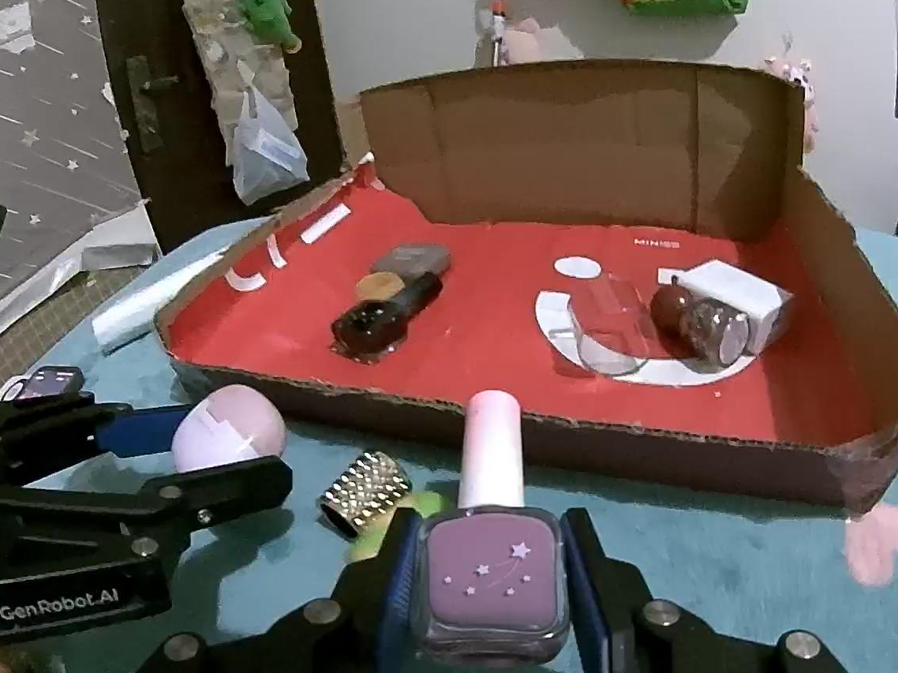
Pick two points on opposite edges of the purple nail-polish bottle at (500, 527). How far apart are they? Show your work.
Actual span ~ 3.3 cm
Edge pixels: (420, 527), (560, 527)
Apparent span = 560 - 420 = 140 px
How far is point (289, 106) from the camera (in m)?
1.179
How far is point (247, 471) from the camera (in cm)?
14.2
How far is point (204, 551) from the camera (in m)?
0.180
